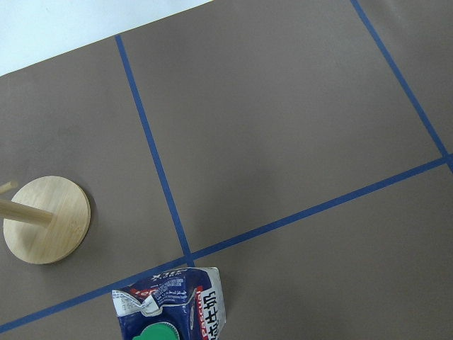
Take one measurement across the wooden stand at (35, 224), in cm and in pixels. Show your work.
True span ≈ 12.9 cm
Edge pixels: (5, 240), (87, 199)
Span in the image = √((87 − 5)² + (240 − 199)²) = 92 px
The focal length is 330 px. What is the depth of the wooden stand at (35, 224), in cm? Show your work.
Depth = focal length × true span ÷ span in the image = 330 × 12.9 ÷ 92 = 46.3 cm
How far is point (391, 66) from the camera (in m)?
0.52
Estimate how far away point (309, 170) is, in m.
0.48
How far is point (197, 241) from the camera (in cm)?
46.7
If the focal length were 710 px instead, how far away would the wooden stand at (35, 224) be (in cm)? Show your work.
Depth = focal length × true span ÷ span in the image = 710 × 12.9 ÷ 92 = 99.6 cm
